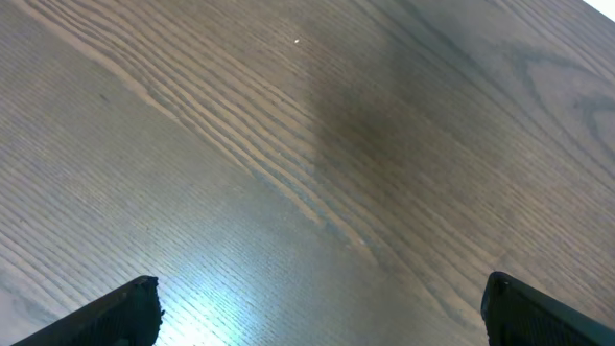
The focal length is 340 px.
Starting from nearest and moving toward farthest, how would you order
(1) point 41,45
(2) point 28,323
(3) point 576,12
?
(2) point 28,323
(1) point 41,45
(3) point 576,12

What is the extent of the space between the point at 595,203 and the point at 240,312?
353 mm

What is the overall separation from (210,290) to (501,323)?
0.833ft

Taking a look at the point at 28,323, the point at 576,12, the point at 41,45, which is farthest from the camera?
the point at 576,12

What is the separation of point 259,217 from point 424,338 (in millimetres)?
182

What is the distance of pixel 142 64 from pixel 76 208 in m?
0.141

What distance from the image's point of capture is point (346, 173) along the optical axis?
313 mm

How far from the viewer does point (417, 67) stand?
0.330m

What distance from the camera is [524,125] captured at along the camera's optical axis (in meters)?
0.329

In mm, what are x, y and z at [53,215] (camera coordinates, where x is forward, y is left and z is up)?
(293, 218, -37)

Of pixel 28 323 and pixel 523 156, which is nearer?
pixel 28 323

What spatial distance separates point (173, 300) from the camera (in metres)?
0.291

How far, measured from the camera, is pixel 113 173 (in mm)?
301

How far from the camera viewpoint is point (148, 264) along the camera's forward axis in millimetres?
293

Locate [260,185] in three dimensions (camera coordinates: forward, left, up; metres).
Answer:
(0.307, 0.042, -0.011)

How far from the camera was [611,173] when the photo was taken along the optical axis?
1.077 ft

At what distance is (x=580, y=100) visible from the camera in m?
0.336

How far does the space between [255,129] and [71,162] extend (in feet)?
0.536

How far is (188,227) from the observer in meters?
0.299

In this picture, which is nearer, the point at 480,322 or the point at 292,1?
the point at 480,322

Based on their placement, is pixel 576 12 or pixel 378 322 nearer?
pixel 378 322

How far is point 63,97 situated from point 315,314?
297 mm

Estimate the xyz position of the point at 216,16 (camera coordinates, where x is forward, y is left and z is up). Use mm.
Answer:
(325, 87, 150)
